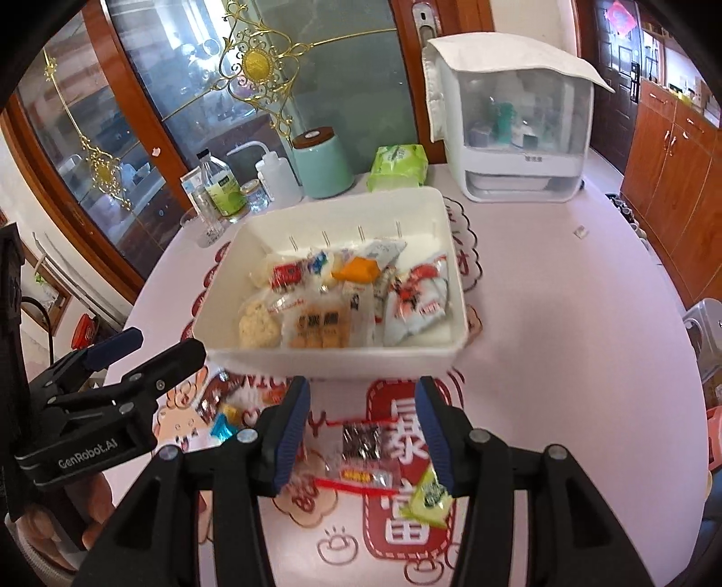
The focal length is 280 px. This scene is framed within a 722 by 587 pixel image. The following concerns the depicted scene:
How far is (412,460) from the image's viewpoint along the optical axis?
0.809ft

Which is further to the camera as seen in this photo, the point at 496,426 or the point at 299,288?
the point at 299,288

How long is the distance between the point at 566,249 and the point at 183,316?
26.89 inches

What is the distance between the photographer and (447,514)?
0.663 feet

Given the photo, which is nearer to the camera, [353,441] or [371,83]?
[353,441]

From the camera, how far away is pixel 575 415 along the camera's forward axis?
0.221 m

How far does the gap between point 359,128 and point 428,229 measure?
330 mm

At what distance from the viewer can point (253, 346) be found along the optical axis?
334 millimetres

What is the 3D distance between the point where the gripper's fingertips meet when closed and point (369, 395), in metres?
0.178

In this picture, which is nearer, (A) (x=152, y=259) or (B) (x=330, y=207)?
(B) (x=330, y=207)

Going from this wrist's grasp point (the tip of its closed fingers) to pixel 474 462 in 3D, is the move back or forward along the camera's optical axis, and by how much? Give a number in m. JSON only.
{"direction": "back", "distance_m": 0.065}

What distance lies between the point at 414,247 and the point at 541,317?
209 mm

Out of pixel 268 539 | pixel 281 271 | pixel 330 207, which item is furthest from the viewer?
pixel 330 207

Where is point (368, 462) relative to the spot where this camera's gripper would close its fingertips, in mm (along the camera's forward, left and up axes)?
(115, -6, -113)

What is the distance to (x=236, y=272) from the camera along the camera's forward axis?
38.6 centimetres

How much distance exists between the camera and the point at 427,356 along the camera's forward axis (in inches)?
9.10

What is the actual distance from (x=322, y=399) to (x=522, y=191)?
1.546 ft

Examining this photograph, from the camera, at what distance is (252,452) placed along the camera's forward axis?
0.223ft

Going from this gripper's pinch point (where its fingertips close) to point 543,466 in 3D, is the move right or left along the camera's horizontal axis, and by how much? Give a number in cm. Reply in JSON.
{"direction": "right", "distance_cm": 5.0}

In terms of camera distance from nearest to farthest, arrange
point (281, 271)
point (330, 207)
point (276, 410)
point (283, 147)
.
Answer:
point (276, 410)
point (281, 271)
point (330, 207)
point (283, 147)

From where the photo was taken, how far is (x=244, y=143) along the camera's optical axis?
531mm

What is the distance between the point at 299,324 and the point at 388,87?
0.511 m

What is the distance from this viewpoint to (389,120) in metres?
0.502

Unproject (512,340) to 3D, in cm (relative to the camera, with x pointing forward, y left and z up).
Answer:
(29.1, -17.8, -3.5)

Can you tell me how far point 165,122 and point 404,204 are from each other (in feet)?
2.142

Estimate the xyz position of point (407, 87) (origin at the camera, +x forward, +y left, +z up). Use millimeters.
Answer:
(431, -94, 464)

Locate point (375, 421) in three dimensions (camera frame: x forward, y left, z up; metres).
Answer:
(0.279, -0.015, -0.119)
